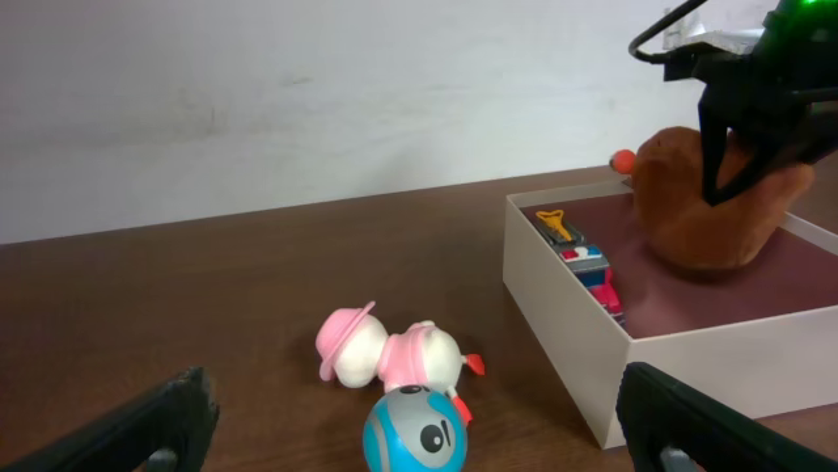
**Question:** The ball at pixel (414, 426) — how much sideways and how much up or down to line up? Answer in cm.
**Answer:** 0.3 cm left; 11.3 cm down

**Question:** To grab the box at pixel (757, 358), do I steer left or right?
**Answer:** Right

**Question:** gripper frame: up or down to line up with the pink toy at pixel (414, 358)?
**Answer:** Down

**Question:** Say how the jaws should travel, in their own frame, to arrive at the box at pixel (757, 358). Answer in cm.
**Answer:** 18.2 cm right; 8.7 cm down; 10.5 cm forward

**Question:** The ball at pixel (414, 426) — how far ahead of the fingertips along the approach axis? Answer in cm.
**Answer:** 8.4 cm

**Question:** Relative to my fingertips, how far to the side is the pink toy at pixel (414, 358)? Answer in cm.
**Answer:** 0.4 cm left

